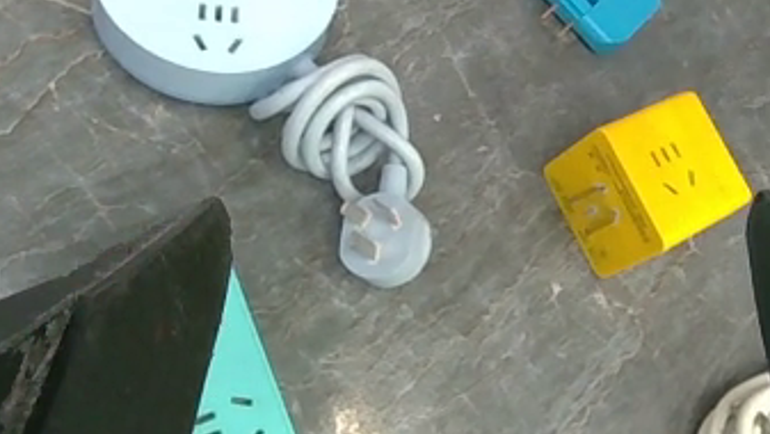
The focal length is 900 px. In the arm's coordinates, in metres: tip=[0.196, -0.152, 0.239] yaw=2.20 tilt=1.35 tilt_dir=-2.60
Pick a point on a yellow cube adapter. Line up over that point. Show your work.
Yellow cube adapter: at (652, 174)
Going straight down, the gripper lands at: (266, 392)
Error right in the image: about 0.148 m
Error up in the image: about 0.096 m
Image right, in the arm's axes = (cos(yaw), sin(yaw)) = (cos(2.20), sin(2.20)) = (-0.589, 0.808)
Image up, in the arm's axes = (-sin(yaw), cos(yaw)) = (-0.808, -0.589)
Move = error right * image right + error up * image up = 0.148 * (-0.589, 0.808) + 0.096 * (-0.808, -0.589) = (-0.165, 0.063) m
New position = tip + move = (0.196, -0.152) + (-0.165, 0.063) = (0.031, -0.089) m
Distance to move = sqrt((-0.165)^2 + 0.063^2) = 0.177 m
Lined up to begin with (within 0.02 m)? 0.177 >= 0.02, so no
